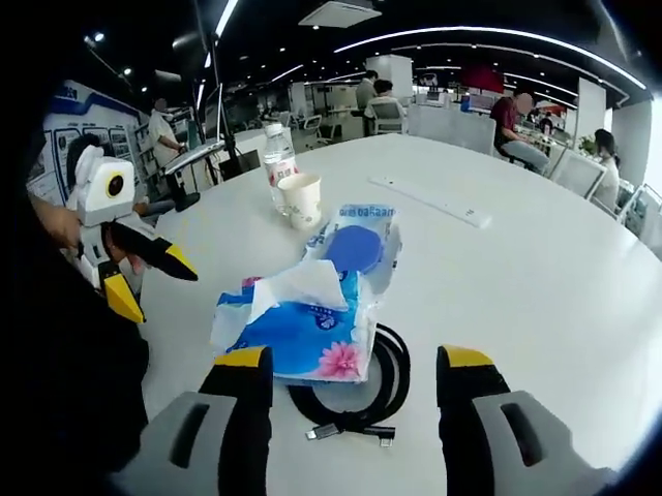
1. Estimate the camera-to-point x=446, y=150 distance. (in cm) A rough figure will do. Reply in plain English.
About 78 cm from the camera.
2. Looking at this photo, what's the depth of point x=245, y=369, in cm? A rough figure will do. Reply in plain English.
Roughly 8 cm.
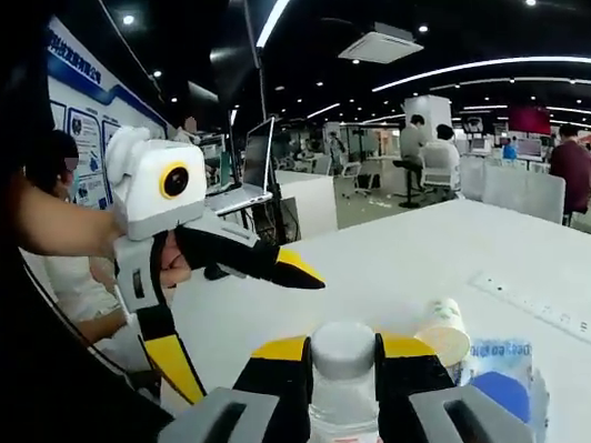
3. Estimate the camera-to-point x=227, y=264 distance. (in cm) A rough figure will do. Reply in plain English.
About 19 cm from the camera.
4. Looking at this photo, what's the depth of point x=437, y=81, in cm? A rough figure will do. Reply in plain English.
Roughly 391 cm.
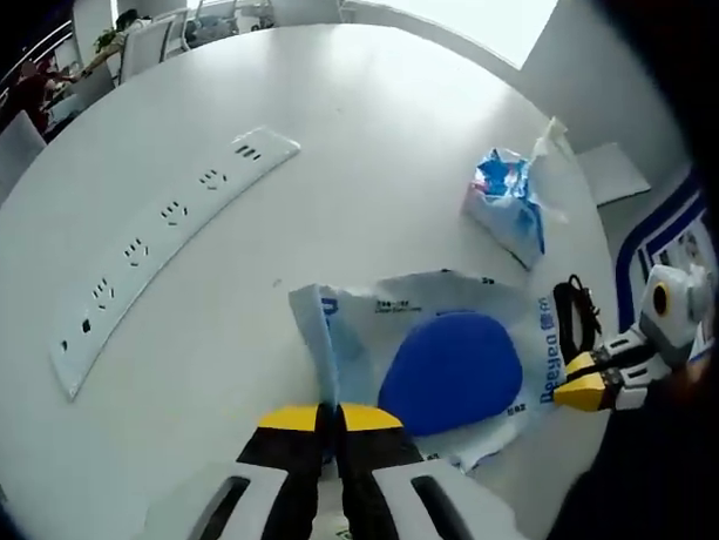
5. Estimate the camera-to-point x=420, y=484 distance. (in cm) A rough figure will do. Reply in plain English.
About 5 cm from the camera.
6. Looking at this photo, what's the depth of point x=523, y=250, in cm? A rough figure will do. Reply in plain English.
Roughly 20 cm.
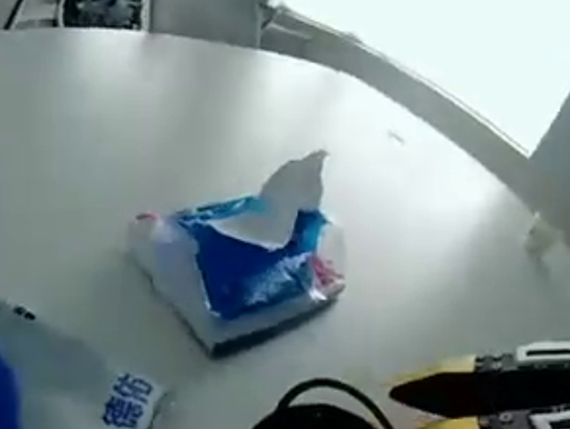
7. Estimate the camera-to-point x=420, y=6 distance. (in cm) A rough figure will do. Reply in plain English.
About 200 cm from the camera.
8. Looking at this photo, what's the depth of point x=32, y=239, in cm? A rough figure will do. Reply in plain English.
Roughly 23 cm.
